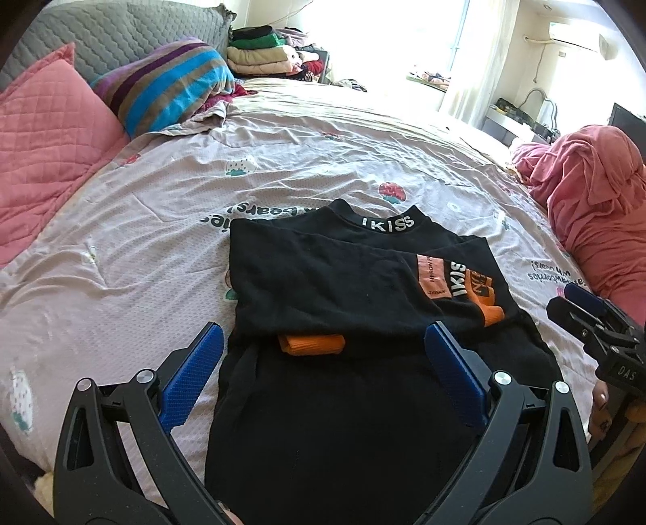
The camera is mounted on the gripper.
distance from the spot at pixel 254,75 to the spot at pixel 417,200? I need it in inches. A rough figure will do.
65 inches
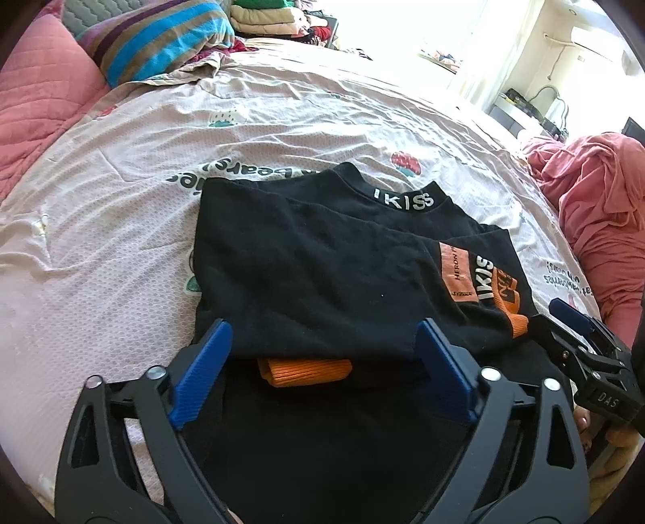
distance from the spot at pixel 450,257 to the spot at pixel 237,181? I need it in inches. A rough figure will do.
9 inches
